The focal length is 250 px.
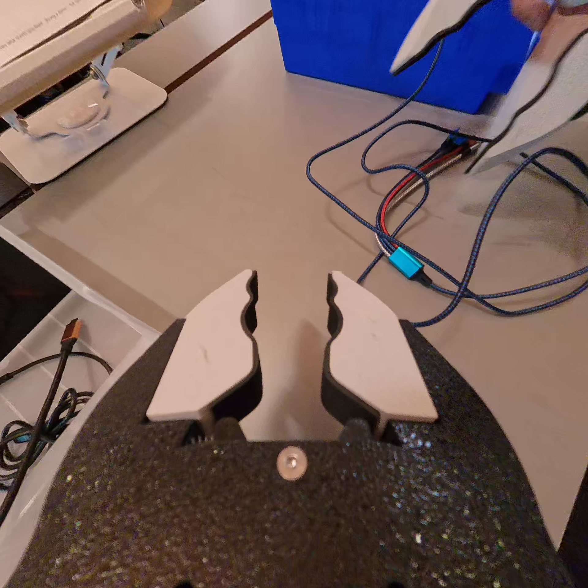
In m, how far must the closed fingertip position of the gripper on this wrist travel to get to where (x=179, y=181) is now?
0.239

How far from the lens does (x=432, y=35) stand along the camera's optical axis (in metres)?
0.158

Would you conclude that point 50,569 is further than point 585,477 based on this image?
No

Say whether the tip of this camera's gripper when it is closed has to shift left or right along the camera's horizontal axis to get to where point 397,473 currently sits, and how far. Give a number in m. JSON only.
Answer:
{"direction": "right", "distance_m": 0.020}

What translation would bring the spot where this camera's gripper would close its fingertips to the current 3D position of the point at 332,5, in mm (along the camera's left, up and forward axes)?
(-42, 301, 124)

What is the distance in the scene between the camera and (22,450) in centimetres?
19.0

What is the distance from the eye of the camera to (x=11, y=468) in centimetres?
17.9

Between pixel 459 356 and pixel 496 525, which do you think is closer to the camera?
pixel 496 525

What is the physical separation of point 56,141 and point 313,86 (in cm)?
36.9

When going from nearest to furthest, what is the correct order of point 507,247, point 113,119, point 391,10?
point 507,247 < point 391,10 < point 113,119

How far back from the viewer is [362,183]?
0.262 m

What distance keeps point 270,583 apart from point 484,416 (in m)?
0.058

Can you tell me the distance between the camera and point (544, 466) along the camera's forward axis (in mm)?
155

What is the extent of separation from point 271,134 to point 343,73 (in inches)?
4.98

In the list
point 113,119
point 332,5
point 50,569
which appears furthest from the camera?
point 113,119

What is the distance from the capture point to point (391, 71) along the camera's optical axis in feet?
0.604

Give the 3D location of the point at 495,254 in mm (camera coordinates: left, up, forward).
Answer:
(-175, 35, 215)

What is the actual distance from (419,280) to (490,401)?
0.327 feet

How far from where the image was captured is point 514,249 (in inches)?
8.43

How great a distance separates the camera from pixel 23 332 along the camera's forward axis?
0.226 meters

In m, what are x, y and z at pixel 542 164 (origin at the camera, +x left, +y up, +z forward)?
(-0.247, 0.129, 0.245)

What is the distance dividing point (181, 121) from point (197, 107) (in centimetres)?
3.3

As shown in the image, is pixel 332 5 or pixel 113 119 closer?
pixel 332 5

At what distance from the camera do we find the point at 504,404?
170mm

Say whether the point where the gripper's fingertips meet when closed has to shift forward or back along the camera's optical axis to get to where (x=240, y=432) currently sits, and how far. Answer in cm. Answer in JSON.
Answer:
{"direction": "back", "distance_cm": 8.6}

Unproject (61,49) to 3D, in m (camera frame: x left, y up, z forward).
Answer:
(0.221, 0.232, 0.234)

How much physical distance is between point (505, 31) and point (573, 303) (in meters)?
0.242
